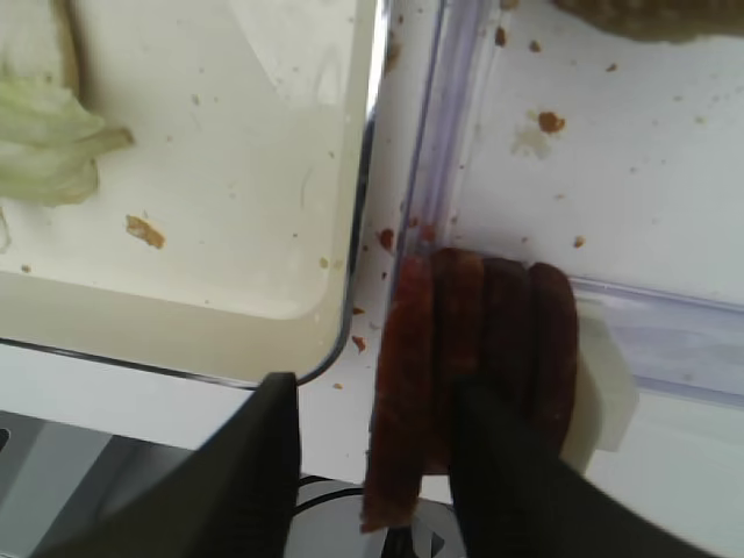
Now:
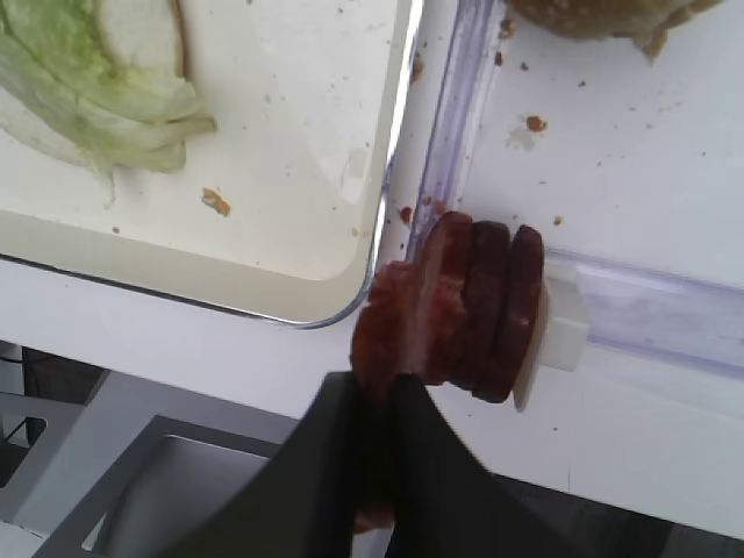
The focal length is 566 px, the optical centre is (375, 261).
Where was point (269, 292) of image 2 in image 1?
[221, 341]
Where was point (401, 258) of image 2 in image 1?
[384, 292]
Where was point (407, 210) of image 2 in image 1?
[388, 234]
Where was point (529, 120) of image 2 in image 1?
[542, 117]
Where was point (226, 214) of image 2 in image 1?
[159, 246]
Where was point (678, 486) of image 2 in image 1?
[713, 525]
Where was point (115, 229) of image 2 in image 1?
[25, 268]
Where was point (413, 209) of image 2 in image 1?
[395, 234]
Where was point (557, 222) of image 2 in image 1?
[578, 244]
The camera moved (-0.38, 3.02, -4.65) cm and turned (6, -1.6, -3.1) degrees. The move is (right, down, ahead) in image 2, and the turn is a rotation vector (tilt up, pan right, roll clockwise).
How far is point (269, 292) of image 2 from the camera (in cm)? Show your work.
In image 1: (221, 341)
Lens distortion: small
Corrected for the turn = (221, 341) rotated by (-6, 1.6, 3.1) degrees = (229, 394)
Parallax in y = 394 - 292 = 102 px
Pixels from centre = 394 - 261 = 133 px
Depth = (focal length * move down - pixels from centre * move ahead) / parallax = (566 * 3.02 - 133 * (-4.65)) / 102 = (1709.32 - (-618.45)) / 102 = 2327.77 / 102 = 22.8 cm
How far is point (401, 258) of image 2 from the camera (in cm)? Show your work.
In image 1: (384, 292)
Lens distortion: small
Corrected for the turn = (384, 292) rotated by (-6, 1.6, 3.1) degrees = (397, 353)
Parallax in y = 353 - 258 = 95 px
Pixels from centre = 353 - 261 = 92 px
Depth = (focal length * move down - pixels from centre * move ahead) / parallax = (566 * 3.02 - 92 * (-4.65)) / 95 = (1709.32 - (-427.8)) / 95 = 2137.12 / 95 = 22.5 cm
